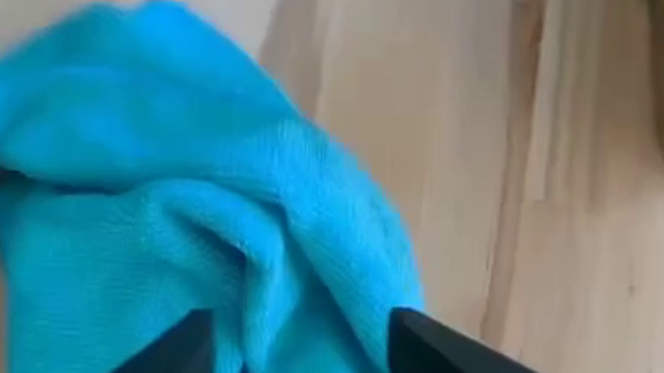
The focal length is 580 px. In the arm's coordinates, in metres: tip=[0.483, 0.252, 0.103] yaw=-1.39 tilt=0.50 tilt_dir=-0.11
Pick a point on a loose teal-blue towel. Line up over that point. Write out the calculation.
Loose teal-blue towel: at (192, 270)
Going straight down, the gripper lands at: (259, 321)
Offset right in the picture ≈ -0.020 m
Offset up in the picture ≈ 0.015 m
Picture right, in the arm's axes = (cos(yaw), sin(yaw)) = (cos(-1.39), sin(-1.39)) = (0.180, -0.984)
Picture up, in the arm's axes = (-sin(yaw), cos(yaw)) = (0.984, 0.180)
Move = offset right · picture right + offset up · picture up = -0.020 · (0.180, -0.984) + 0.015 · (0.984, 0.180) = (0.011, 0.022) m
Goal = tip + move = (0.483, 0.252) + (0.011, 0.022) = (0.494, 0.274) m
Distance to move = √(0.011² + 0.022²) = 0.025 m
Lined up before moving (within 0.02 m)? 0.025 ≥ 0.02, so no
